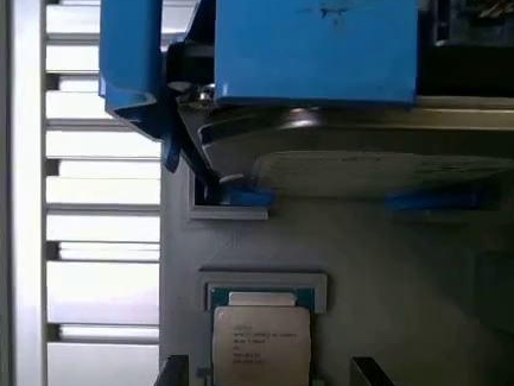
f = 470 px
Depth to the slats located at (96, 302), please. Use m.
About 0.221 meters.

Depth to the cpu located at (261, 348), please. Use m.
About 0.197 meters.

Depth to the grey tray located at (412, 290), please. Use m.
About 0.210 meters.

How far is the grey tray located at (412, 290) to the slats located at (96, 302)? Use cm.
About 14.6 centimeters.

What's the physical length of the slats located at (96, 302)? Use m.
About 0.053 meters.

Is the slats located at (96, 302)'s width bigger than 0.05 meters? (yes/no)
No.

